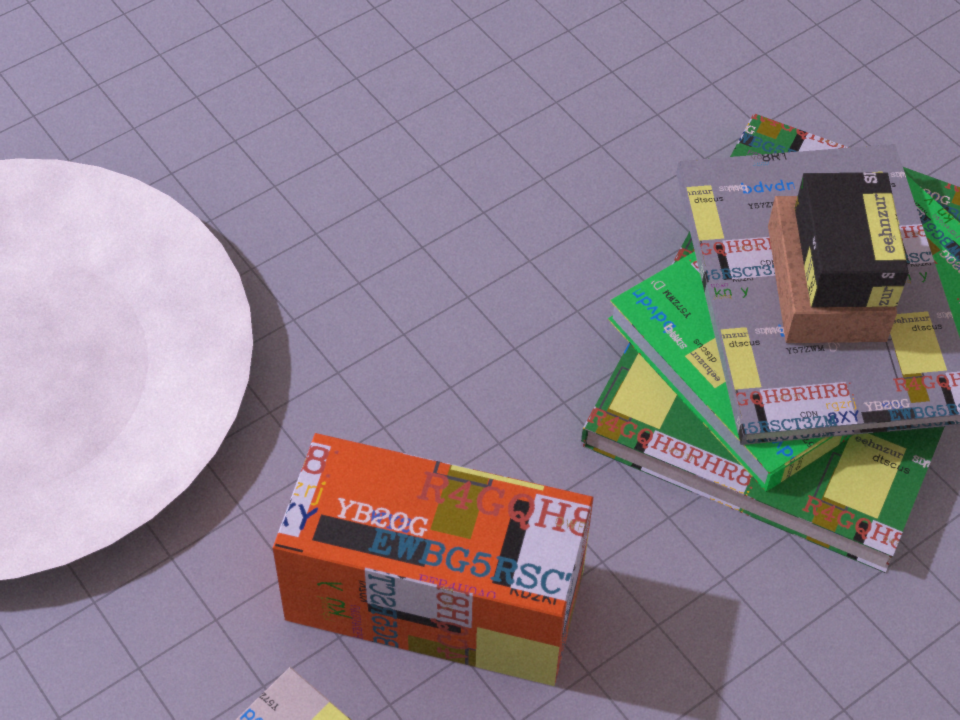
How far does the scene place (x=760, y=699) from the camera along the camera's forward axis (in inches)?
31.72

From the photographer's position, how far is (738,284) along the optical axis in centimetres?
88.7

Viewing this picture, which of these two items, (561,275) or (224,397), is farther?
(561,275)

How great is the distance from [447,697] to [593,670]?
0.226 feet

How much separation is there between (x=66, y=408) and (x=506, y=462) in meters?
0.224

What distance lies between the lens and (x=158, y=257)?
3.054ft

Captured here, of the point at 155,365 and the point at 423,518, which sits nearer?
the point at 423,518

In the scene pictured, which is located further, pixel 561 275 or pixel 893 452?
pixel 561 275

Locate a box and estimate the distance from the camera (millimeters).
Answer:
[432,557], 763 millimeters

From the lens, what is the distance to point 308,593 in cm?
79.3

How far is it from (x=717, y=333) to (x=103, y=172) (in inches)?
13.58

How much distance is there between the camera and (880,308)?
84.7 centimetres

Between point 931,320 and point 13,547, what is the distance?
462mm

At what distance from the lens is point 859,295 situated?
83.9cm

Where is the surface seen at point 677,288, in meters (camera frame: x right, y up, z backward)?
(0.101, 0.037, -0.897)

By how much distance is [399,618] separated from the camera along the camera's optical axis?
79.0 centimetres

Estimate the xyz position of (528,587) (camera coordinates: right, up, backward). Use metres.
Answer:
(0.021, -0.098, -0.756)

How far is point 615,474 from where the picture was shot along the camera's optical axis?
0.873 m
